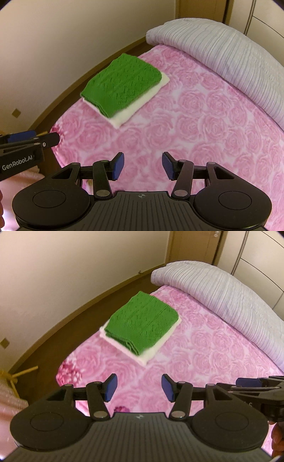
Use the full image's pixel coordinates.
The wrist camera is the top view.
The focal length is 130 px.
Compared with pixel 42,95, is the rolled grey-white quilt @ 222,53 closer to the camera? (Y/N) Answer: Y.
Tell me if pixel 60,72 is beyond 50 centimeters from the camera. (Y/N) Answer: Y.
